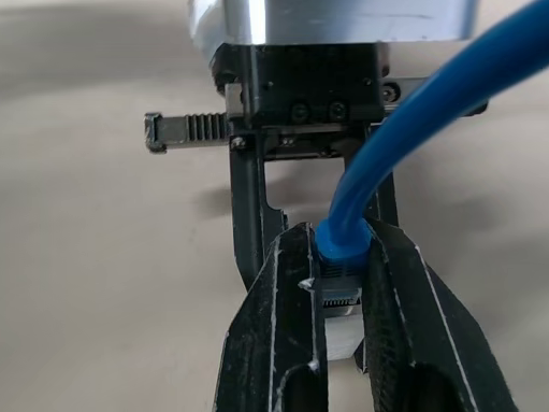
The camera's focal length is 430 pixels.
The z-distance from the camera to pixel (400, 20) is 76 millimetres.
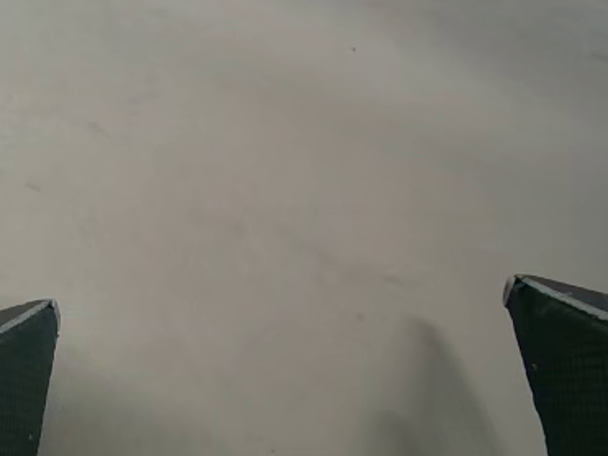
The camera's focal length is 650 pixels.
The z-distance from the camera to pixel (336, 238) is 132 millimetres.
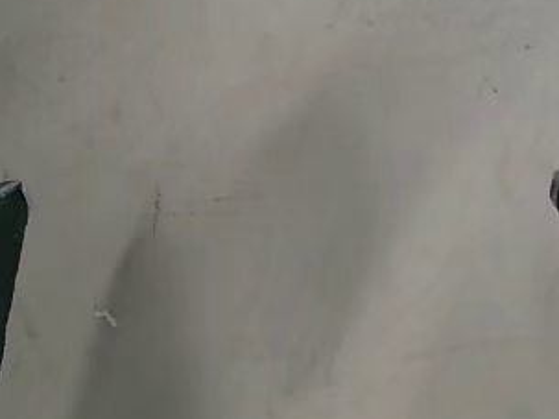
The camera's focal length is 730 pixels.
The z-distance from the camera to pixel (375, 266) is 135 millimetres.
